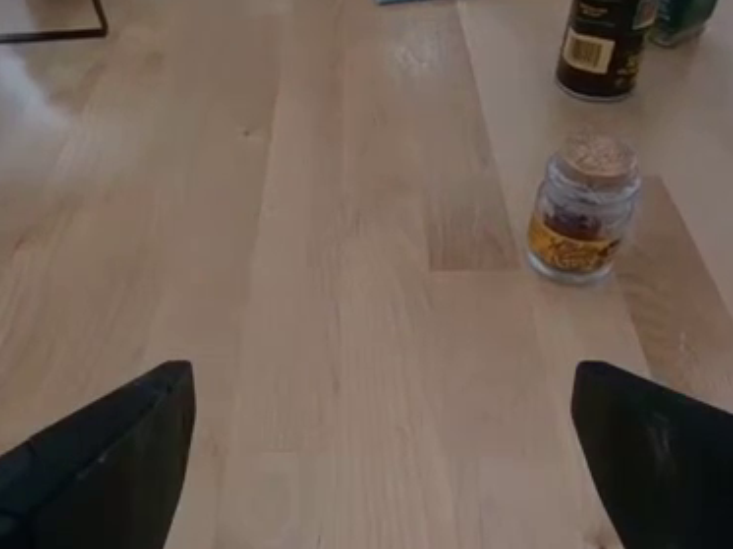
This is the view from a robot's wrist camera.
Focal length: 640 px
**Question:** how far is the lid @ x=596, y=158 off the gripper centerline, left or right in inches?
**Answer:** Right by 3.9 inches

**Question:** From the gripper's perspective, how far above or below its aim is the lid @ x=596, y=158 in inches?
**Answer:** Up by 0.6 inches

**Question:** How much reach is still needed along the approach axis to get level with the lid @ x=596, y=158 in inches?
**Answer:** 6.6 inches

